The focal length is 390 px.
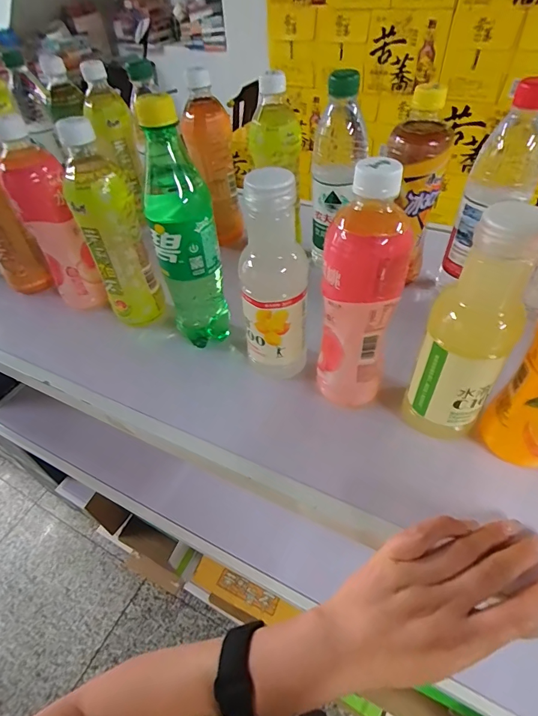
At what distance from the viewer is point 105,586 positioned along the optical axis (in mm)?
1331

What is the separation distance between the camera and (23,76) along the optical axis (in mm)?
636

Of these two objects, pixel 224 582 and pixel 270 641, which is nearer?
pixel 270 641

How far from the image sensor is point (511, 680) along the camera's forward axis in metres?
0.535

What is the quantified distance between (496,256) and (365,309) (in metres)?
0.092

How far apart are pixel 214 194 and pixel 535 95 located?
382 millimetres

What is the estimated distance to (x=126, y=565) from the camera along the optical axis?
1.358 meters

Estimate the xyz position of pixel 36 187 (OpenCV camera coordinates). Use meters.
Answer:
(-0.261, -0.192, 0.441)

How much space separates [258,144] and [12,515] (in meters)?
1.619

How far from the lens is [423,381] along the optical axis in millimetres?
327

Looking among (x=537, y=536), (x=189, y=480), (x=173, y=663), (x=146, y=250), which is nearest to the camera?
(x=537, y=536)

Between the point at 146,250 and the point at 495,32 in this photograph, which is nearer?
the point at 146,250

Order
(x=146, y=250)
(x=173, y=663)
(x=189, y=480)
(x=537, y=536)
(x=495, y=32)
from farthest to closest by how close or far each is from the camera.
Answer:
(x=495, y=32), (x=189, y=480), (x=146, y=250), (x=173, y=663), (x=537, y=536)

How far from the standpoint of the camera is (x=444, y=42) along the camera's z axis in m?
1.411

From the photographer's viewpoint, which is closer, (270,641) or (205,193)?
(270,641)

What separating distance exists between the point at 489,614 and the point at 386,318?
21.3 cm

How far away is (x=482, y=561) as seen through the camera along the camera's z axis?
267 millimetres

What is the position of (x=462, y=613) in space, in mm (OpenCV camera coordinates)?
(127, 168, 257)

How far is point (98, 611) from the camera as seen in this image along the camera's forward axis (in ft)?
4.242

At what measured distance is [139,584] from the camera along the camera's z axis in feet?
4.349

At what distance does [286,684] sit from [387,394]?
0.250 m

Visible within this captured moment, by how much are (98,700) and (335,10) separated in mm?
2057

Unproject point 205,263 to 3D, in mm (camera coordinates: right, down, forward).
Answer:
(-62, -93, 384)
